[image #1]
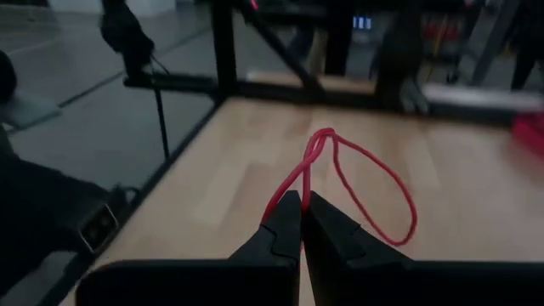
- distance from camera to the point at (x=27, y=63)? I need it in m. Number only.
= 3.014
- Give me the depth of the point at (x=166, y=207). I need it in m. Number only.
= 0.378
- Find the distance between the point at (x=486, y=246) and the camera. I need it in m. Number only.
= 0.334
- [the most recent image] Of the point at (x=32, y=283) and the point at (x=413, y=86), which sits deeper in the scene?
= point at (x=413, y=86)
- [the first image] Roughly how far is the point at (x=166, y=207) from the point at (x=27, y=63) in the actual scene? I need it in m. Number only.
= 3.839
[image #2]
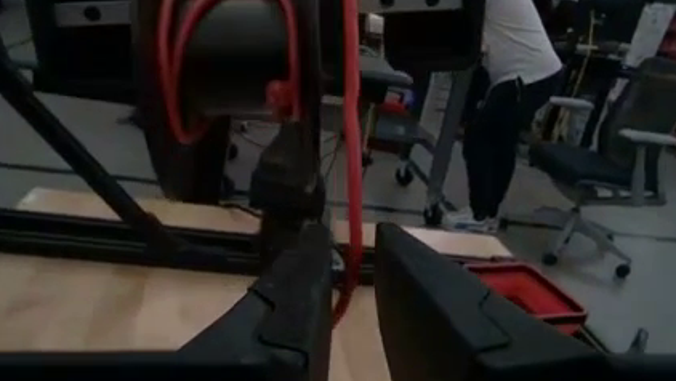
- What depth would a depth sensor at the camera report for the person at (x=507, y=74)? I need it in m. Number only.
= 2.658
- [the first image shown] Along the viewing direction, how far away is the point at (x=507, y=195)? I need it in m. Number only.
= 0.407
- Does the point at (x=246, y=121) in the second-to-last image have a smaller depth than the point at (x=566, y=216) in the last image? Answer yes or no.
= yes
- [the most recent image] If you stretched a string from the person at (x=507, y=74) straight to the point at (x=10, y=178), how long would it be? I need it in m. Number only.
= 2.516
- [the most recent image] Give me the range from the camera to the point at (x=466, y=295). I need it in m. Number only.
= 0.075
